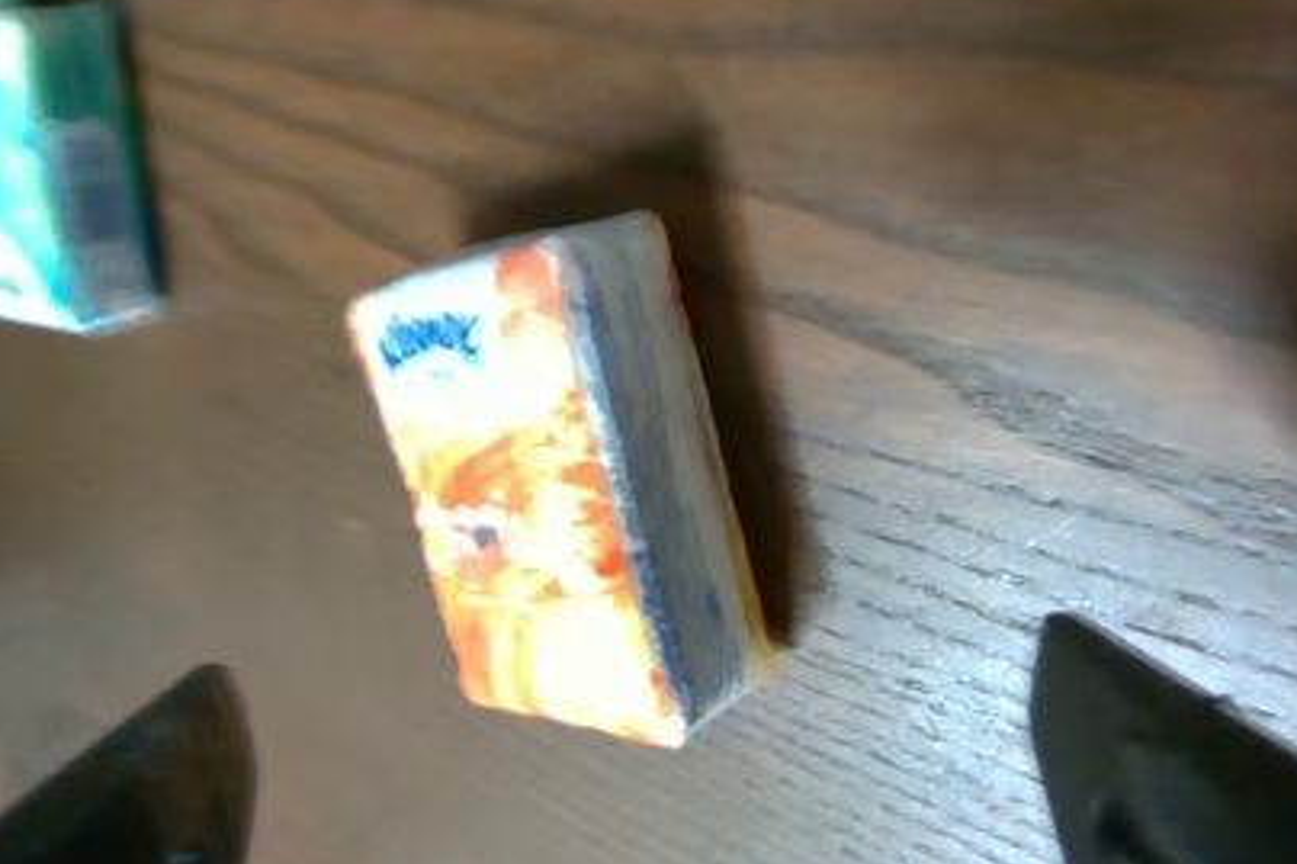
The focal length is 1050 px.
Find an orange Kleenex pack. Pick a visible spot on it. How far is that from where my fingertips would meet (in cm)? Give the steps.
Where the fingertips would meet: pixel (601, 728), depth ~ 9.5 cm
Orange Kleenex pack: pixel (524, 348), depth ~ 14.3 cm
Ahead = object depth - fingertip depth = 14.3 - 9.5 = 4.8 cm
Right of the fingertips ~ -1.1 cm
Down from the fingertips ~ -3.4 cm
Straight-line distance = sqrt(ahead**2 + right**2 + down**2) = sqrt(4.8**2 + (-1.1)**2 + (-3.4)**2) = 6.0 cm
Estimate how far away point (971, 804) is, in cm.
14.6
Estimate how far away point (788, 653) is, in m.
0.161
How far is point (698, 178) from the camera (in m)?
0.152
